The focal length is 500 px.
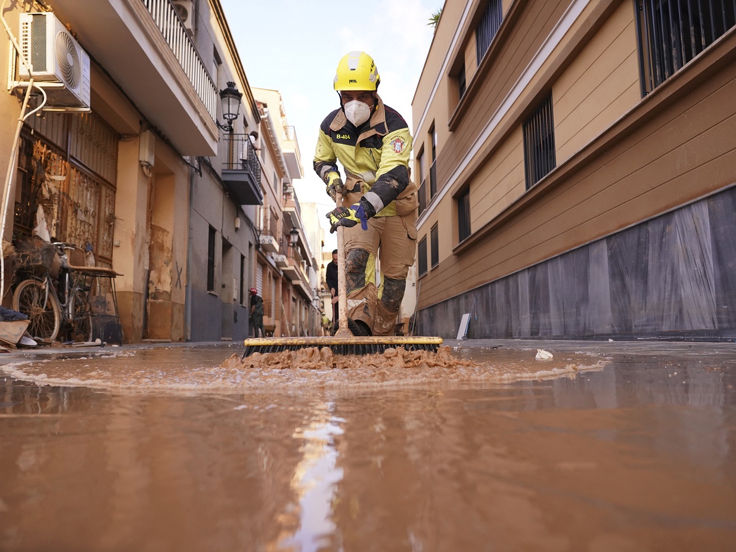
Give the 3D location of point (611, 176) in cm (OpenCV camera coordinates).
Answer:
(234, -96, 490)

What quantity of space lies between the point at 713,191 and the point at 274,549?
4.08 m

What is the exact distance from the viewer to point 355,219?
107 inches

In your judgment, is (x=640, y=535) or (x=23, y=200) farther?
(x=23, y=200)

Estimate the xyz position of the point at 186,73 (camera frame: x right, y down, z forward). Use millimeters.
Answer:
(-2703, -3006, 7358)

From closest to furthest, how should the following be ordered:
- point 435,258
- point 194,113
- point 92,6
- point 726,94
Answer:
point 726,94
point 92,6
point 194,113
point 435,258

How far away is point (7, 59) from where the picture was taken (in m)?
4.24

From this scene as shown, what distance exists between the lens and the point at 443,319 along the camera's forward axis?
12.4 m

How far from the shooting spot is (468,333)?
391 inches

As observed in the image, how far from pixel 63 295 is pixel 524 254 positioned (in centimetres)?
570

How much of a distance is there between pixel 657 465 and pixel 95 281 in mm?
6684

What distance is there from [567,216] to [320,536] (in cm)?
602

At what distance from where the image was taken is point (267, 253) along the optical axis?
18.9 metres

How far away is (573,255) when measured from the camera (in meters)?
5.63

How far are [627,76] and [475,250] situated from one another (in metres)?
5.33

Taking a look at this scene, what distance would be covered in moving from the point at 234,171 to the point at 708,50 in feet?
30.7

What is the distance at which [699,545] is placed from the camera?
1.03 ft

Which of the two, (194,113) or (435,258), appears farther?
(435,258)

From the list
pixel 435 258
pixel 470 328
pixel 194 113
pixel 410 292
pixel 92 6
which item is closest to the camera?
pixel 92 6

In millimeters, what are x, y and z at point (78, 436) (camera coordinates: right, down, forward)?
(-376, 208, 638)

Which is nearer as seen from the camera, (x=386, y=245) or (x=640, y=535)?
(x=640, y=535)

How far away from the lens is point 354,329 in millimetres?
3042

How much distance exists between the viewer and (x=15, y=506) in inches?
14.7
